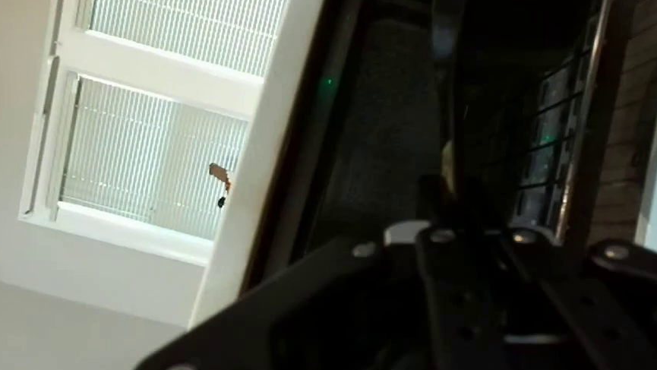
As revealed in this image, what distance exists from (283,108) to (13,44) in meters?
2.43

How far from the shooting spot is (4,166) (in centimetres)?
228.2

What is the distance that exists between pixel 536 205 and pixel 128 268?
2.20 m

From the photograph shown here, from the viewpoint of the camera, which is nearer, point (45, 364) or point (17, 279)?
point (45, 364)

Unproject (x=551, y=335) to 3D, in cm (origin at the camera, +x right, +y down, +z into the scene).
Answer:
(3.9, 2.6, 9.8)

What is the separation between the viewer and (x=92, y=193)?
235.4 centimetres

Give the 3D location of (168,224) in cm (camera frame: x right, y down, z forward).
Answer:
(-65.5, 16.0, 232.9)

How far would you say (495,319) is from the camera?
0.306 feet

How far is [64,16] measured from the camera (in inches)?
88.05

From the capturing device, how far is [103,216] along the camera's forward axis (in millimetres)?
2290

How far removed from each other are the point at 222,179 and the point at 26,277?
89.1 centimetres

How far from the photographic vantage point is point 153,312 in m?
2.32

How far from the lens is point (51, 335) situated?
210.9cm

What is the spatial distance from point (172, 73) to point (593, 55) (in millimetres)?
2153

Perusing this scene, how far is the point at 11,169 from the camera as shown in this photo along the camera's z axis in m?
2.28

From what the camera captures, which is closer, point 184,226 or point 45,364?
point 45,364

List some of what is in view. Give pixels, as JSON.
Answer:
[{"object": "wire rack", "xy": [551, 127]}]

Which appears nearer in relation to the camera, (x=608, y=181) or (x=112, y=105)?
(x=608, y=181)
